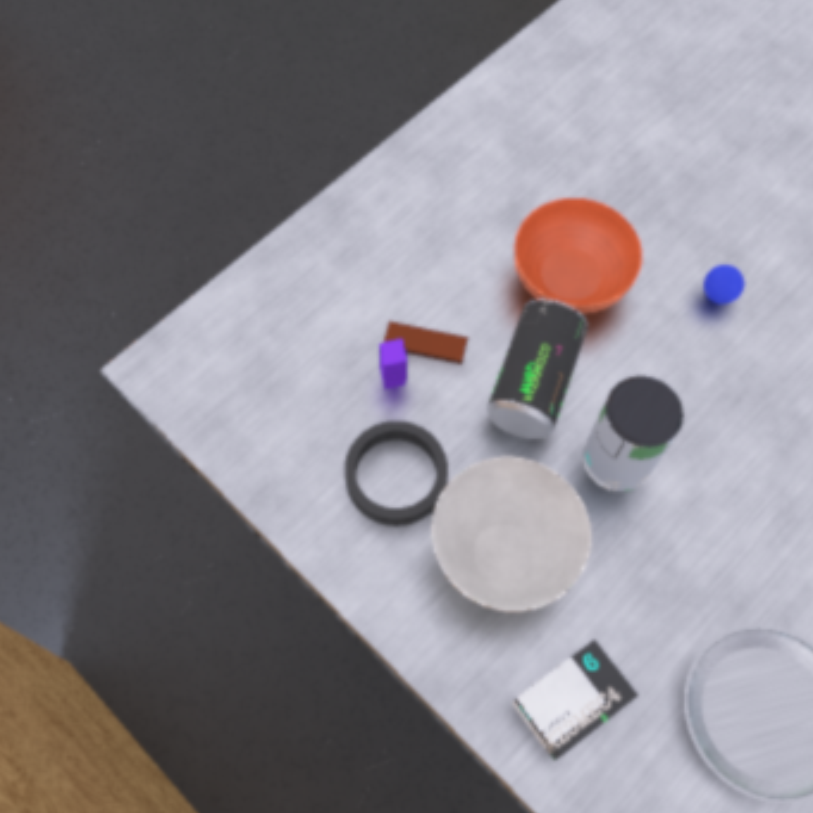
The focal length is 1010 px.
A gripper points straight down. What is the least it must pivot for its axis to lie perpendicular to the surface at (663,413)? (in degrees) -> 0 deg
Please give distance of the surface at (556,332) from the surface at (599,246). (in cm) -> 16 centimetres
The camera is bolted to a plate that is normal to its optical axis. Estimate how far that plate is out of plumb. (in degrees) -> 66 deg
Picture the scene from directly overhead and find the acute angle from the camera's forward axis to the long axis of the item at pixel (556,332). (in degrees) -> 19 deg
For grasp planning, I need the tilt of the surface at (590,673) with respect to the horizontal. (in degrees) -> 0 deg
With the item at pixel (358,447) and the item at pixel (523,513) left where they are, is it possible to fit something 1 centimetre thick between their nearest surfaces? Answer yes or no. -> Yes
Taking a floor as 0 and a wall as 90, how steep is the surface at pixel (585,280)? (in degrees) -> 1 deg
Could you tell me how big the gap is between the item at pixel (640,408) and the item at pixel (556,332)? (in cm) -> 3 centimetres
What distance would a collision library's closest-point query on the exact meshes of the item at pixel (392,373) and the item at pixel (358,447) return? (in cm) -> 4 centimetres
